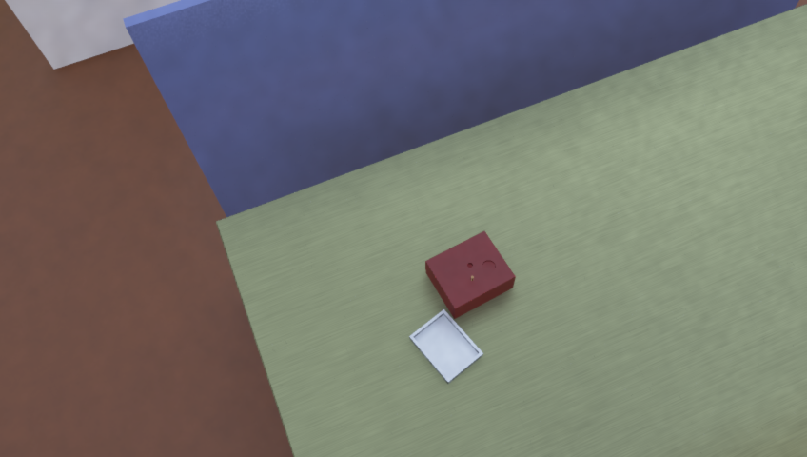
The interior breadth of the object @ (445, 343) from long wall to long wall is 6.4 cm.
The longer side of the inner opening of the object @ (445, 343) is 8.7 cm.
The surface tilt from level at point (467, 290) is 0 deg.
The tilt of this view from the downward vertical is 28 deg.
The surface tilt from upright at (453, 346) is 90 deg.
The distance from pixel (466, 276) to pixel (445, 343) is 11.1 cm.
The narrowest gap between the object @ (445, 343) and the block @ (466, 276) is 0.5 cm.
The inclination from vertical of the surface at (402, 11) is 0 deg.
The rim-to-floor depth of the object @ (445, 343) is 0.8 cm.
